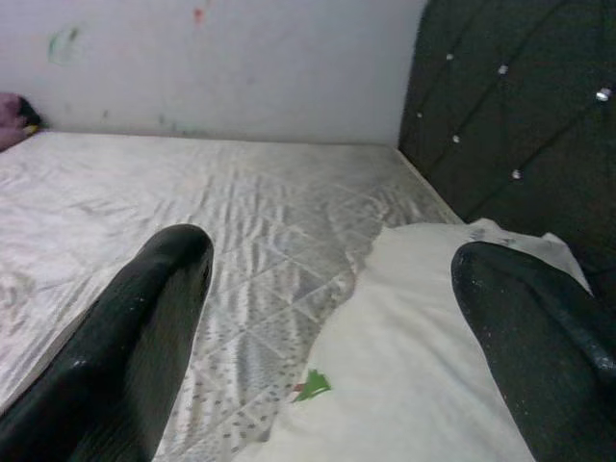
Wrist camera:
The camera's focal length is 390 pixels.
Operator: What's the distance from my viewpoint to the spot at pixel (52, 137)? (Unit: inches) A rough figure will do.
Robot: 51
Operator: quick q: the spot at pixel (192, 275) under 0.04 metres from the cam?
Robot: no
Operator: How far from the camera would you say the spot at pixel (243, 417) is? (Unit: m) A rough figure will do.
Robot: 0.48
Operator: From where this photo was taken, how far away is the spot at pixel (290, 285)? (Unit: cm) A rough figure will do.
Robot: 72
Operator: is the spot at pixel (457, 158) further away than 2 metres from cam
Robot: no
